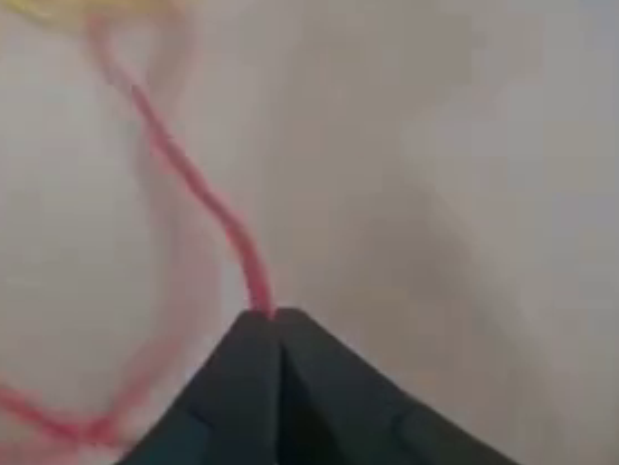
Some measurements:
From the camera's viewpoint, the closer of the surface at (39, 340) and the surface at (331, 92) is the surface at (39, 340).
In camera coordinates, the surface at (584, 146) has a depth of 19 cm.
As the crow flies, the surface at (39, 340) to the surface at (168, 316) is 3 cm.
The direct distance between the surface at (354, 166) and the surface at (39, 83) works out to 7 cm.
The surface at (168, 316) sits 16 cm from the camera.
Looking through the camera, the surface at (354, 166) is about 17 cm away.
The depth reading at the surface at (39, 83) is 15 cm.
